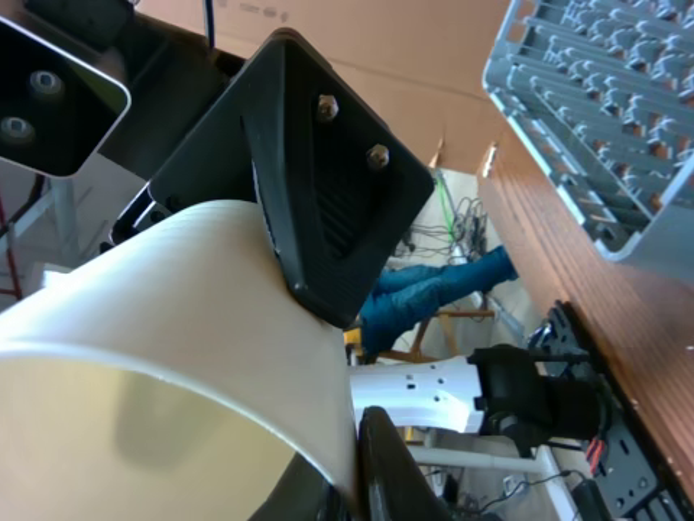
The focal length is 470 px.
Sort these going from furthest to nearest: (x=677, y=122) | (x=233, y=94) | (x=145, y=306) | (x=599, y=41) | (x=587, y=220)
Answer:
(x=599, y=41) → (x=587, y=220) → (x=677, y=122) → (x=233, y=94) → (x=145, y=306)

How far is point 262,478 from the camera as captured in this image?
108 millimetres

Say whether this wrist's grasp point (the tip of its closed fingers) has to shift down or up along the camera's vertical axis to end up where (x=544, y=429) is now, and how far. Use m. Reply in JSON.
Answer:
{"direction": "down", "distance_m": 0.130}

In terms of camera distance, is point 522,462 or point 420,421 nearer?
point 420,421

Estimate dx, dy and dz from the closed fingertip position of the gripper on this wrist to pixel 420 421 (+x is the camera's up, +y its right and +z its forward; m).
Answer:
(-0.126, 0.072, 0.372)

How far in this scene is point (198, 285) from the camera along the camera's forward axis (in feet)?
0.231

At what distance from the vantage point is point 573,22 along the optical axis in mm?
662

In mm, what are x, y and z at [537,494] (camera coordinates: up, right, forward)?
(-845, 688, 1683)

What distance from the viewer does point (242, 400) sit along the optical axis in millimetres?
56

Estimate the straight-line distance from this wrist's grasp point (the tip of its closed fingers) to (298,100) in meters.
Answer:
0.077

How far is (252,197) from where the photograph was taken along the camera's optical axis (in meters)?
0.159

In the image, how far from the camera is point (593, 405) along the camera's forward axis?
0.477 m

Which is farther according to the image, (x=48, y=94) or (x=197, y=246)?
(x=48, y=94)

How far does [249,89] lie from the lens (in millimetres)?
127

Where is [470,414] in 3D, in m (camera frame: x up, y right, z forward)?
(-0.148, 0.119, 0.450)

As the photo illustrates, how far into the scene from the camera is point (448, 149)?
95.2 cm

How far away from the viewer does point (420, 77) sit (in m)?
0.872

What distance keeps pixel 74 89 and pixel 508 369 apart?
42.9 centimetres

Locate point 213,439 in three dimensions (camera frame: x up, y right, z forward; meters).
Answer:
(-0.042, -0.032, 0.111)

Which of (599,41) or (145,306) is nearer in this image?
(145,306)

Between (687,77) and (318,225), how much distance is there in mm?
505

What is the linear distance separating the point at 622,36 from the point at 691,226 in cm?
30.8

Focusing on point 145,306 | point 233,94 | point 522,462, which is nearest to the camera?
point 145,306

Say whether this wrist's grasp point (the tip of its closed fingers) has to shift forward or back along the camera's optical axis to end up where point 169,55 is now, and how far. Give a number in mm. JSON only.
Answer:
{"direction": "forward", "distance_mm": 53}

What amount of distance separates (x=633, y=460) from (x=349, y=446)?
0.475 metres

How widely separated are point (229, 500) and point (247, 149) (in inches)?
3.88

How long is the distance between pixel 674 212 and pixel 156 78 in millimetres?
377
